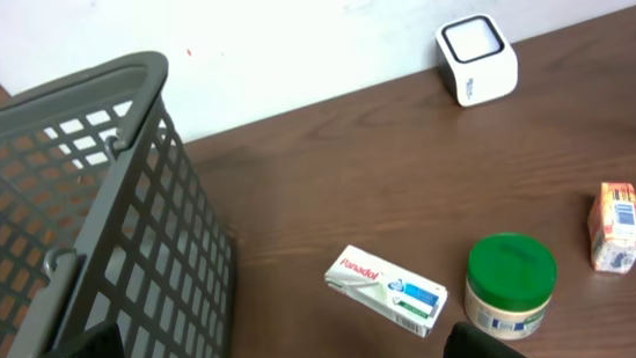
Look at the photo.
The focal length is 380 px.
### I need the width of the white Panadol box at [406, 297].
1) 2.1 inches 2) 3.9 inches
1)

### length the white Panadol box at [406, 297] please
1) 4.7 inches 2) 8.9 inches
1)

